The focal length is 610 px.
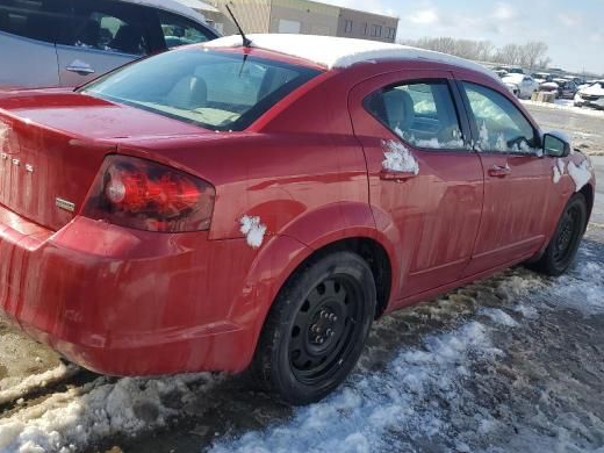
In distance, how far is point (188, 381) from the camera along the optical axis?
2.85 metres

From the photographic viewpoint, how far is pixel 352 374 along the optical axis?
10.3ft

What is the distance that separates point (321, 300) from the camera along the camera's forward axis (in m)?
2.76

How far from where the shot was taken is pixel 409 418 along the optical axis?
2815 mm

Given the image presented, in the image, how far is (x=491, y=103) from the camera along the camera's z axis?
3.88m

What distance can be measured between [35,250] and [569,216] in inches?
170

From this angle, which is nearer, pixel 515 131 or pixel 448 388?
pixel 448 388

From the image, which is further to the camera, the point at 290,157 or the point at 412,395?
the point at 412,395

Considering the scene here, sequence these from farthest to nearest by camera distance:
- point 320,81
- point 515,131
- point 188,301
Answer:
point 515,131, point 320,81, point 188,301

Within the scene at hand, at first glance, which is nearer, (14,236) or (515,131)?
(14,236)

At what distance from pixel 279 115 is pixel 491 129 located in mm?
1789

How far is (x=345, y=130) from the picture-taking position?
273 centimetres

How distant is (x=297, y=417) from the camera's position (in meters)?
2.72

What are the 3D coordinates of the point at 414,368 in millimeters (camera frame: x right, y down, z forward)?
(594, 754, 3250)

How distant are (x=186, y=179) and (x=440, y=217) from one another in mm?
1629

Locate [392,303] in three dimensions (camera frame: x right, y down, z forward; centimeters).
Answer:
(47, 40, 316)

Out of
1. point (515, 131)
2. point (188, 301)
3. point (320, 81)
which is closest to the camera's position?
point (188, 301)

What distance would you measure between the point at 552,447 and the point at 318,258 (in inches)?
54.1

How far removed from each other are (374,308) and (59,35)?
3.65m

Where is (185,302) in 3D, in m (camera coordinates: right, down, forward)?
(-0.41, 0.27, 2.14)

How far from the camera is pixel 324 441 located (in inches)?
101

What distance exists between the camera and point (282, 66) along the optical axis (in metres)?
2.94

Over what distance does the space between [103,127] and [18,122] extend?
1.29 feet
